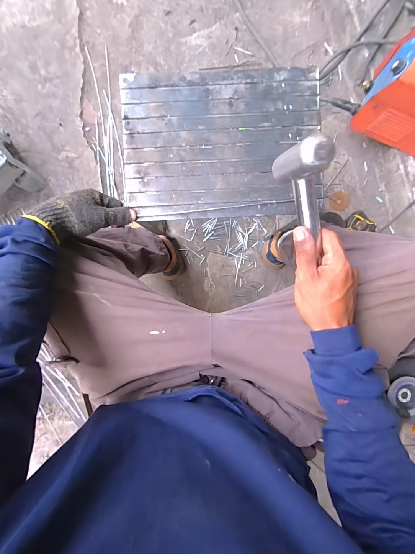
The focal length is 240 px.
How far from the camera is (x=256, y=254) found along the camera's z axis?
2.665ft

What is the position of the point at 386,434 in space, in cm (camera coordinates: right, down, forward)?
(19.1, 16.8, 25.7)

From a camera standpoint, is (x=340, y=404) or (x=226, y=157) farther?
(x=226, y=157)

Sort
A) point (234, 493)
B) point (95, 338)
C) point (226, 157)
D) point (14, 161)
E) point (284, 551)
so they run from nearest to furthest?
point (284, 551), point (234, 493), point (95, 338), point (226, 157), point (14, 161)

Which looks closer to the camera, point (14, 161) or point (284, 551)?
point (284, 551)

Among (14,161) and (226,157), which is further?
(14,161)

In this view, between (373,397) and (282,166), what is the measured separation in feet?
0.985

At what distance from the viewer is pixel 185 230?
2.682 feet

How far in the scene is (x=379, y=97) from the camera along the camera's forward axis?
573 mm

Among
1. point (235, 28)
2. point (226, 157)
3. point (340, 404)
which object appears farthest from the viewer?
point (235, 28)

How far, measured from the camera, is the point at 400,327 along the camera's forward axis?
0.340 meters

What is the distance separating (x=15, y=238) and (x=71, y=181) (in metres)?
0.631

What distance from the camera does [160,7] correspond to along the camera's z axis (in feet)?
2.635

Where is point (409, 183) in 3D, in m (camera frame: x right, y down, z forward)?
(0.595, -0.275, 0.710)

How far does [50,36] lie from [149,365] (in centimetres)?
112.4

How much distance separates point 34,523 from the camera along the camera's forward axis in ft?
0.556

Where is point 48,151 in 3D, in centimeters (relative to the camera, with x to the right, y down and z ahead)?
(-54.2, -42.9, 82.0)

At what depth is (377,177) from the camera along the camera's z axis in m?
0.792

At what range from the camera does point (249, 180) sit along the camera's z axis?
1.387 feet

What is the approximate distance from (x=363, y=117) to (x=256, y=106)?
420 millimetres

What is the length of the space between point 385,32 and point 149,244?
2.941 ft

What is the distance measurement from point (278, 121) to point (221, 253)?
1.476ft

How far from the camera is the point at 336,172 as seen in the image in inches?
31.69
